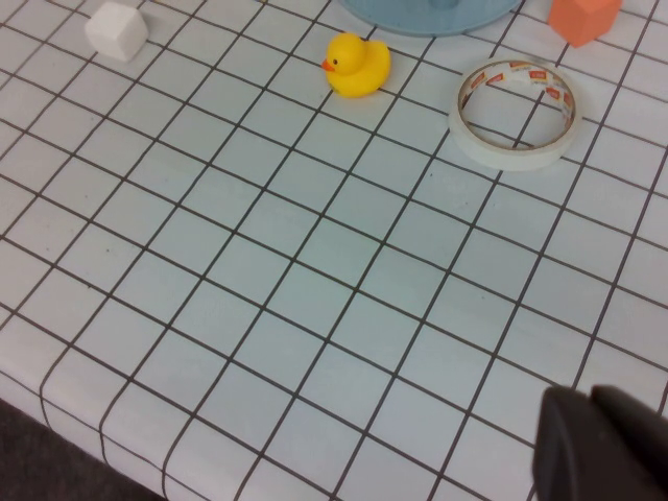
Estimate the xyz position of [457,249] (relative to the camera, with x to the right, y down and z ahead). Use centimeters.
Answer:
(9.0, -0.5, 43.0)

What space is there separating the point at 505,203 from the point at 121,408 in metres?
0.290

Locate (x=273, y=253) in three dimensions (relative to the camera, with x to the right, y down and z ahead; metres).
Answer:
(-0.036, -0.003, 0.436)

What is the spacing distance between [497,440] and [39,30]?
1.616 feet

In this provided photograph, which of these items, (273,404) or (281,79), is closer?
(273,404)

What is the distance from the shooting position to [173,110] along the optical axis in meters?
0.498

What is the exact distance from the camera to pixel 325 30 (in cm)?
52.8

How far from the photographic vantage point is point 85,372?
1.328 feet

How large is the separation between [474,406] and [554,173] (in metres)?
0.182

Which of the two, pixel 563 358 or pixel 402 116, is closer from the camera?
pixel 563 358

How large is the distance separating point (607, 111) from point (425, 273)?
0.639 ft

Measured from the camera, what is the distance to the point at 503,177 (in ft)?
1.487

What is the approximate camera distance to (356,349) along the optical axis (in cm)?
40.2

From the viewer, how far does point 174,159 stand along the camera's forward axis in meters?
0.476

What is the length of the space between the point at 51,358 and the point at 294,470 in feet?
0.570

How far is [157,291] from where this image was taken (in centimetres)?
42.7

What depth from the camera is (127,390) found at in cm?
39.8

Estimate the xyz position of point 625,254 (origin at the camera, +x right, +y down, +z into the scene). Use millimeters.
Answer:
(199, -2, 423)

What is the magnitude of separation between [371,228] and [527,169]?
0.121 meters

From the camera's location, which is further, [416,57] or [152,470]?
[416,57]

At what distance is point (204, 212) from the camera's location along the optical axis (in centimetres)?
45.4
